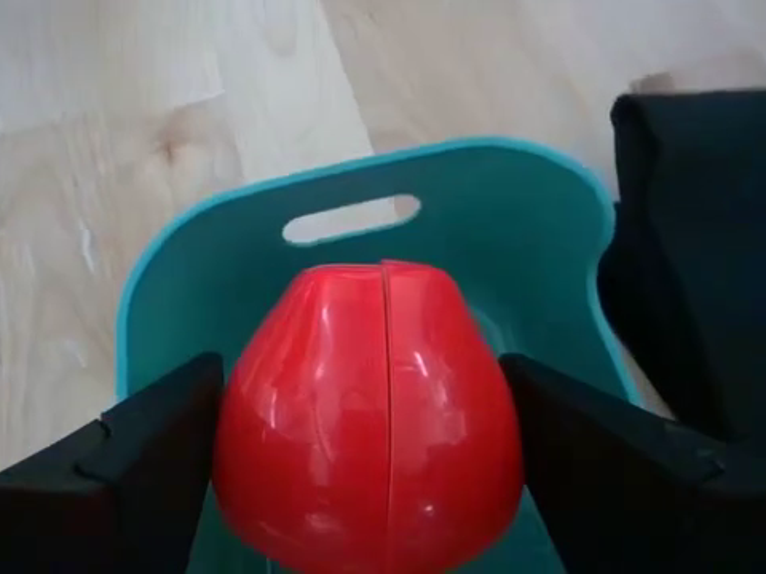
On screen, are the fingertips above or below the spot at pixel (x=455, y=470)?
above
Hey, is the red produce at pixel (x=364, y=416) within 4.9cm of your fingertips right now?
yes
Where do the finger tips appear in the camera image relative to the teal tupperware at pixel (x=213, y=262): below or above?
below
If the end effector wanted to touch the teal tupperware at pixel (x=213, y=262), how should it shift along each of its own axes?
3.5cm left / 2.1cm up / 1.8cm forward
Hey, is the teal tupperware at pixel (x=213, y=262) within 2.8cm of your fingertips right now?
no
